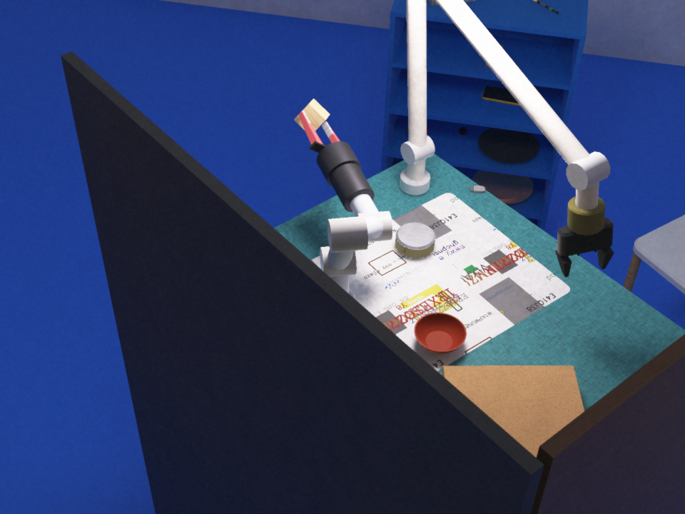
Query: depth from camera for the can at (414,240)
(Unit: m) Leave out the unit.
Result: 2.1
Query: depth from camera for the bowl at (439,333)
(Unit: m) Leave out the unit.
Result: 2.0
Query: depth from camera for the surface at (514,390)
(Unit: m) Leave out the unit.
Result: 1.8
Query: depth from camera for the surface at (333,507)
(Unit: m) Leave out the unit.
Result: 1.5
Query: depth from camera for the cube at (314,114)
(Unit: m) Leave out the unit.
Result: 2.1
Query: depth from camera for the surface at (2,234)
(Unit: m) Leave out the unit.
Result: 3.5
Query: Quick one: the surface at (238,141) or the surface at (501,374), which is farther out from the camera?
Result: surface at (238,141)
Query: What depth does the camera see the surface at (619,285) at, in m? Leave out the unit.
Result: 2.1
